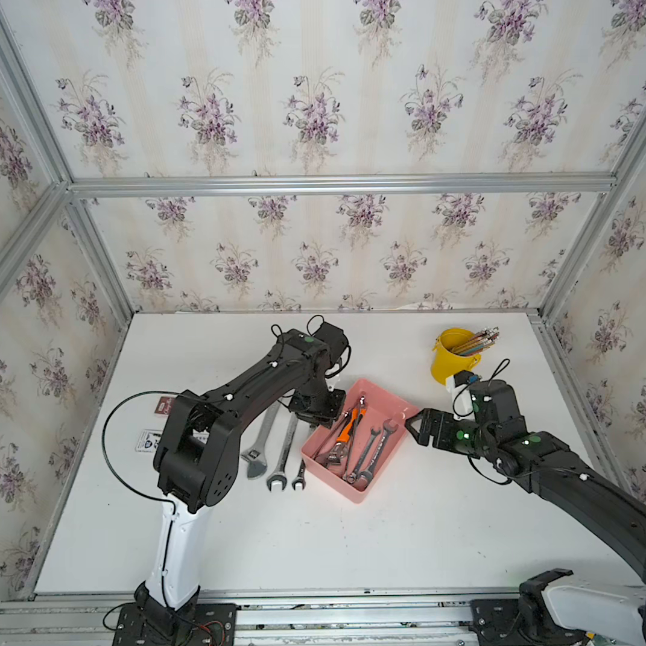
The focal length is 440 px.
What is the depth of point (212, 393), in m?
0.57
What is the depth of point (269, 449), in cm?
96.4
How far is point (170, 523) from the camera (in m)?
0.58
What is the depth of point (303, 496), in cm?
90.8
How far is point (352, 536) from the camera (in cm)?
84.9
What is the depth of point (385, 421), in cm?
100.4
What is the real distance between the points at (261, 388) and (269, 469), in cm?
39.1
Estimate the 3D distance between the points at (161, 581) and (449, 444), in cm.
49.4
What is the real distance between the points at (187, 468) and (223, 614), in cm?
37.3
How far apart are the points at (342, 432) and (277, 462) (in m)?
0.15
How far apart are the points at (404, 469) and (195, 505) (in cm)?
51.7
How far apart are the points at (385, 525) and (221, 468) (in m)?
0.46
